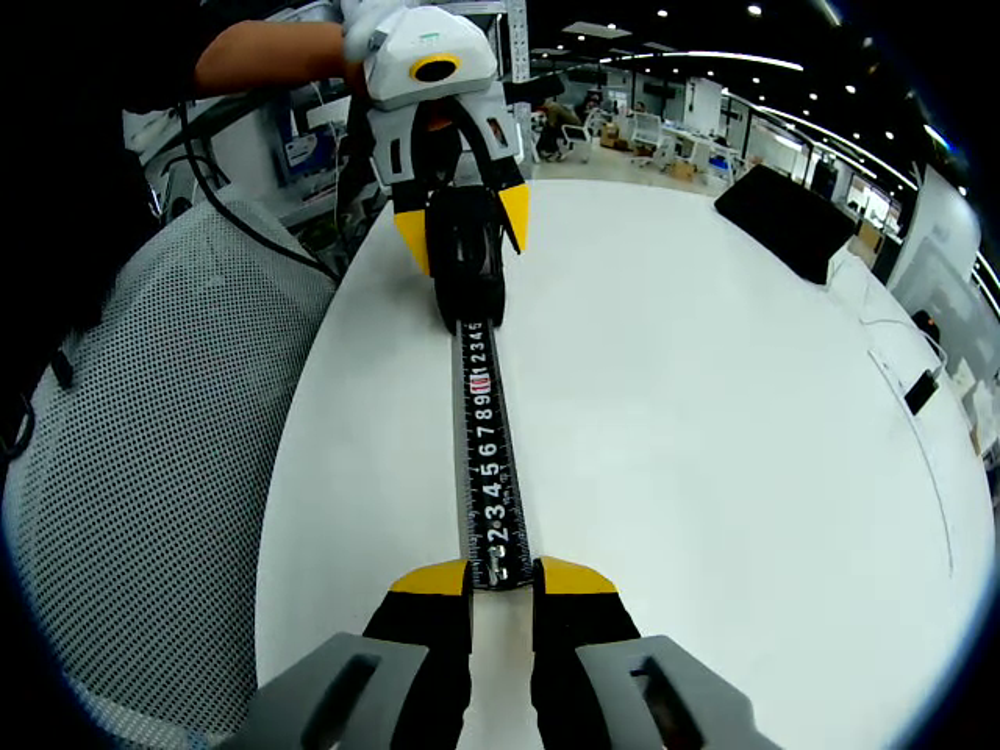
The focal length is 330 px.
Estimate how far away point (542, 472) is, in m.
0.157
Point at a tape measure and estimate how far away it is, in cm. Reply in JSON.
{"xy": [494, 514], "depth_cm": 13.2}
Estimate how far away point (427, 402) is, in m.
0.187
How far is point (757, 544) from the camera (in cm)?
12.1
